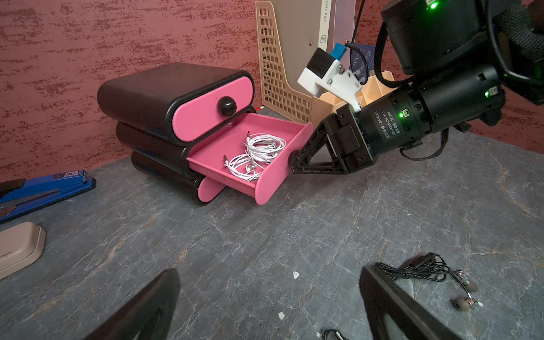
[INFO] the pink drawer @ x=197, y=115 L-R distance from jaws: 10.5cm to the left
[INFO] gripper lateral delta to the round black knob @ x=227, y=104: 6.7cm to the left
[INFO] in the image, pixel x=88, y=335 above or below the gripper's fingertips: below
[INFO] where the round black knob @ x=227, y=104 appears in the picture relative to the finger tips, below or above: above
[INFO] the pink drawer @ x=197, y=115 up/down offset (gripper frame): 2.7cm up
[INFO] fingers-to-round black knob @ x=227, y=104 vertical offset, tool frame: 3.6cm up
